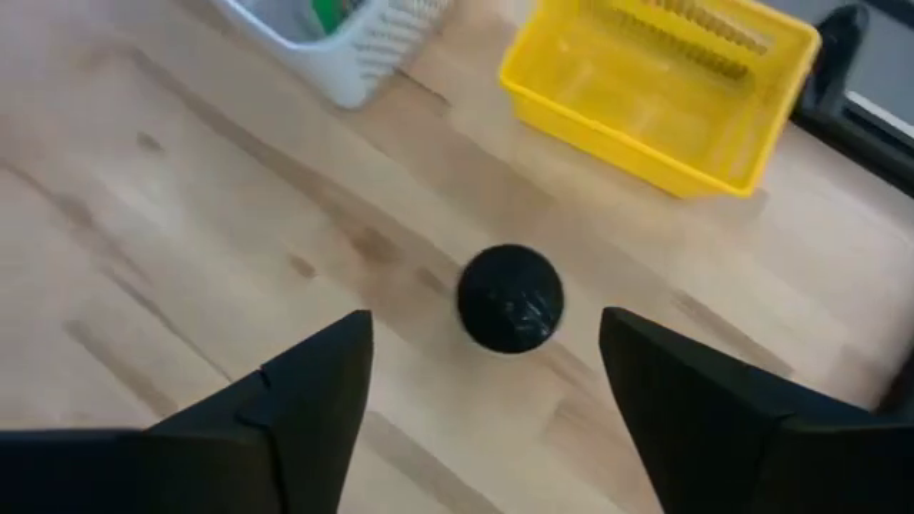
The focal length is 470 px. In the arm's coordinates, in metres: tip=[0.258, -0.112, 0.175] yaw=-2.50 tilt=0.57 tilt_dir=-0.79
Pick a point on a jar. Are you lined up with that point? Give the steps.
Jar: at (510, 297)
Spot straight below the gripper: (498, 342)
Error right in the picture ≈ 0.005 m
Error up in the picture ≈ 0.016 m
Picture right, in the arm's axes = (cos(yaw), sin(yaw)) = (cos(-2.50), sin(-2.50)) = (-0.801, -0.598)
Picture up, in the arm's axes = (-sin(yaw), cos(yaw)) = (0.598, -0.801)
Move = error right * picture right + error up * picture up = 0.005 * (-0.801, -0.598) + 0.016 * (0.598, -0.801) = (0.006, -0.016) m
Target = tip + move = (0.258, -0.112) + (0.006, -0.016) = (0.264, -0.128) m
Length of the move = sqrt(0.006^2 + (-0.016)^2) = 0.017 m
Lined up (within 0.02 m)? 0.017 < 0.02, so yes
